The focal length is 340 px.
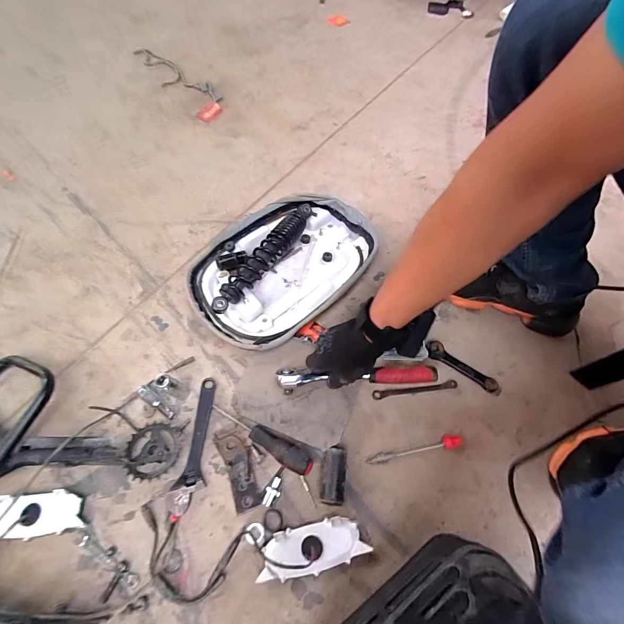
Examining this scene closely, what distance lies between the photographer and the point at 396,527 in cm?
47.6

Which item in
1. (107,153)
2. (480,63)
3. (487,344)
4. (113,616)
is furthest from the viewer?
(480,63)

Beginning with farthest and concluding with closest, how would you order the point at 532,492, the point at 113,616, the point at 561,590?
the point at 532,492 > the point at 113,616 > the point at 561,590

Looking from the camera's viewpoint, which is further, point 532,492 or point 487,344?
point 487,344

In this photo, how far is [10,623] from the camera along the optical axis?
0.395m

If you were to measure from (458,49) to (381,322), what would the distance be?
3.731 ft

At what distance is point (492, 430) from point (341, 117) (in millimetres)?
836

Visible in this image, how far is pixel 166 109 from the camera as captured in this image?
0.991 meters

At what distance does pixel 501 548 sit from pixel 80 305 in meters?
0.819

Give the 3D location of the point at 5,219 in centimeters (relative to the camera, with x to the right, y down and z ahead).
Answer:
(-71.5, -21.5, 79.1)

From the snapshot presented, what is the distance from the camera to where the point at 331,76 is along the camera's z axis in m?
1.026

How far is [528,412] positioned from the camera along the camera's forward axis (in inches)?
21.36

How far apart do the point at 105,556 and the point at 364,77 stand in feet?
4.079

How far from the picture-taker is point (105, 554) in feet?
1.563

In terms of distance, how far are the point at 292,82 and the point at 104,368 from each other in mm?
942

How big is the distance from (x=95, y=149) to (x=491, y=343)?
108.6 cm

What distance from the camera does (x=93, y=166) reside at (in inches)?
34.66

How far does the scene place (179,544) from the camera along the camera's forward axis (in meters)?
0.480

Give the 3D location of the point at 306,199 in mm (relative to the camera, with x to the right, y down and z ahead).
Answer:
(-12, -238, 715)

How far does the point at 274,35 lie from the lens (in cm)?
116.5

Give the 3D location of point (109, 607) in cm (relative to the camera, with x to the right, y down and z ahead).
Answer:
(-26.6, 38.7, 44.3)

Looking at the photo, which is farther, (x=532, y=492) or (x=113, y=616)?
(x=532, y=492)

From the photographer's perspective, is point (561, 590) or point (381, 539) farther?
point (381, 539)
